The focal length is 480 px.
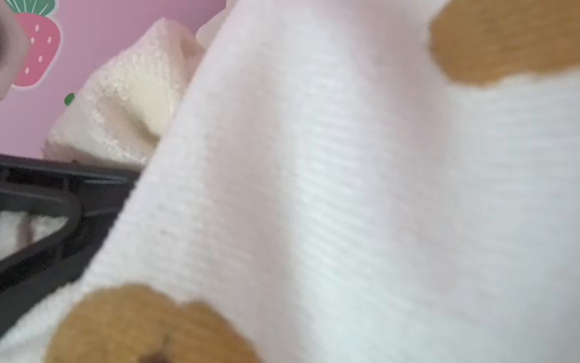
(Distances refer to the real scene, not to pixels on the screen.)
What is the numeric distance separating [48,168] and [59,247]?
18 mm

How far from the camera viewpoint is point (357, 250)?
2.65 inches

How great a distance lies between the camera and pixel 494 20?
0.221ft

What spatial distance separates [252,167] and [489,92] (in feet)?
0.103

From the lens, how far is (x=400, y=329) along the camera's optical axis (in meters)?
0.066

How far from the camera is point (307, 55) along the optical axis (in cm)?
7.0

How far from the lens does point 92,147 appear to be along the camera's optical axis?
0.092m

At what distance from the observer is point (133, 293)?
0.223 ft

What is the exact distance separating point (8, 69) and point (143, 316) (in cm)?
11.4

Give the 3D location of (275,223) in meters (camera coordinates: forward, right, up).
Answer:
(0.070, -0.003, -0.006)

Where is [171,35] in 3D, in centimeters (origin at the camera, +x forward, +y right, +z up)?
(9.3, -2.4, 2.8)

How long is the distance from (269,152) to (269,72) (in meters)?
0.011

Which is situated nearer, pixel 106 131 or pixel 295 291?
pixel 295 291

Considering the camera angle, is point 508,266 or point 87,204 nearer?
point 508,266

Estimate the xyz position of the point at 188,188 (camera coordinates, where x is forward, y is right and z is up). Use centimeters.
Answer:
(6.9, -1.5, -0.1)

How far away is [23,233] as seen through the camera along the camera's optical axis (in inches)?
3.45

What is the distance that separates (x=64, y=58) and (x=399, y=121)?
436 mm

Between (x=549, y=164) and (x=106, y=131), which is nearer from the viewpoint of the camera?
(x=549, y=164)

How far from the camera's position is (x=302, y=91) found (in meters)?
0.070

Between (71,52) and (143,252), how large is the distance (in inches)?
16.65

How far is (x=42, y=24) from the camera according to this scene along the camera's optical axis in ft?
1.316
